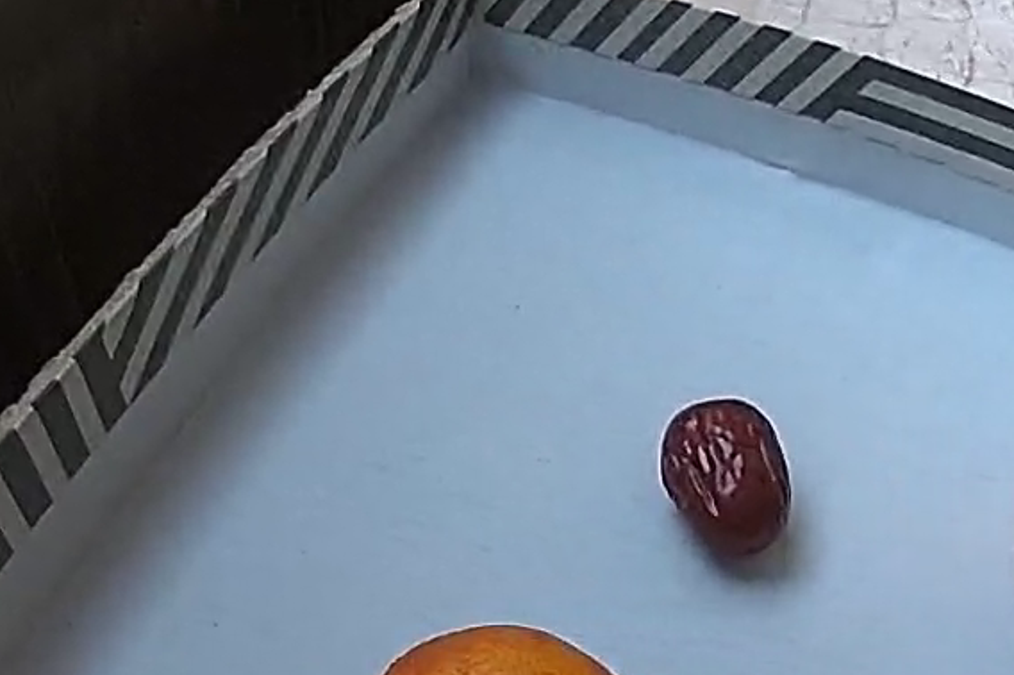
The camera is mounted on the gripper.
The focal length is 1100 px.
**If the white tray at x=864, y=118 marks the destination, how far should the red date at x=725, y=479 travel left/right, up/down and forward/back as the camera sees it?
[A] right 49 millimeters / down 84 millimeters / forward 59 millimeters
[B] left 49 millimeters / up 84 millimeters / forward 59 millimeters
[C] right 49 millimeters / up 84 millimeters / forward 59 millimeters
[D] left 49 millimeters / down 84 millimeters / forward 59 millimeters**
C

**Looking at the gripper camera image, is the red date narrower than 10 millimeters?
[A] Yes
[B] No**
B

